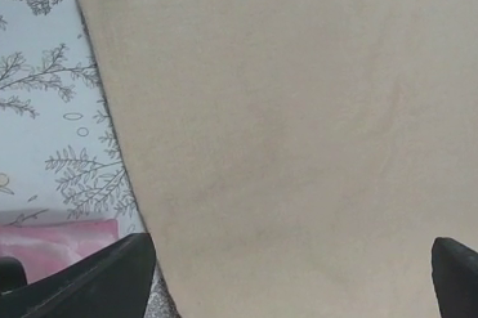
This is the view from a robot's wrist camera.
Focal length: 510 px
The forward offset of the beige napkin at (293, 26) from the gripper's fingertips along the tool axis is 11.4 inches.
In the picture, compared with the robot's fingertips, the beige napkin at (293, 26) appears higher.
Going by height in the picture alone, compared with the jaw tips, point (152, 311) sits lower.
